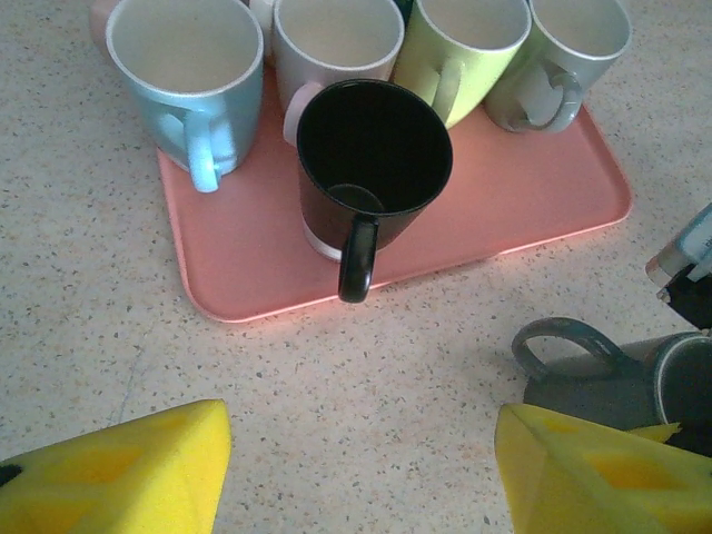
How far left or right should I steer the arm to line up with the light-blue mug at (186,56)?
10.5 cm to the left
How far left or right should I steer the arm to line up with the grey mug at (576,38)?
16.5 cm to the right
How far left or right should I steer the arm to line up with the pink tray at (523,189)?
13.7 cm to the right
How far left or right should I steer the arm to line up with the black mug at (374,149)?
0.7 cm to the right
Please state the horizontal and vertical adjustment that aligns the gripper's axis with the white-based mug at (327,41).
2.4 cm to the left; 7.6 cm up
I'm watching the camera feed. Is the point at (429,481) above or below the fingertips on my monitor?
below
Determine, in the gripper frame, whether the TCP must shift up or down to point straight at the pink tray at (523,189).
down
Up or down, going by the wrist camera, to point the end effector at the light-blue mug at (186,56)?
up
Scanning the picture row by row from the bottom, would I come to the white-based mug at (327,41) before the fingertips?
no
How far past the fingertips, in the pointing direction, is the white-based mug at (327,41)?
25.0 cm
